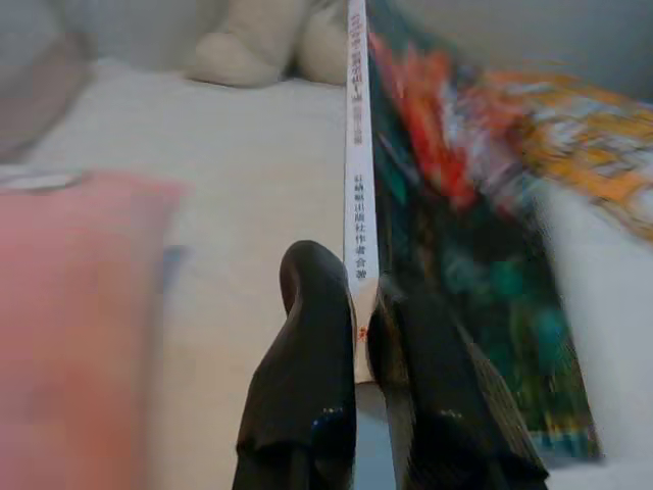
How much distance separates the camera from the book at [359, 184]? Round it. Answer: Approximately 0.12 meters.
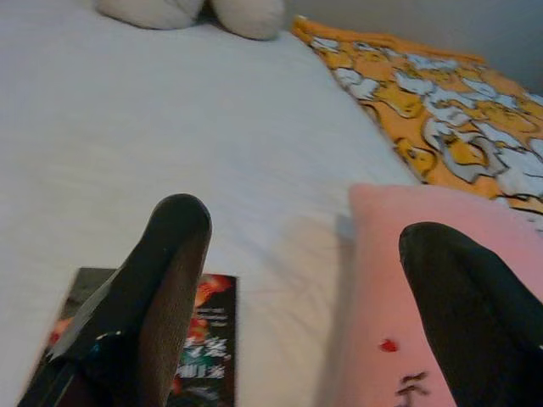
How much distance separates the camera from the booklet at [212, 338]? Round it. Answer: Approximately 0.29 meters.
